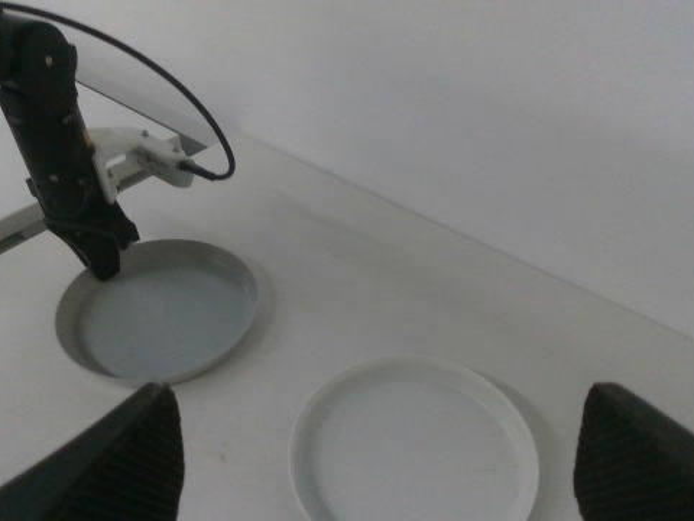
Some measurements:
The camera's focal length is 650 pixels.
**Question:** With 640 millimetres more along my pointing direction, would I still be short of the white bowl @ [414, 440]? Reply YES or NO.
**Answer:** NO

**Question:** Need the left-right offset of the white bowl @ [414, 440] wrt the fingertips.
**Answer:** Right by 4.7 centimetres

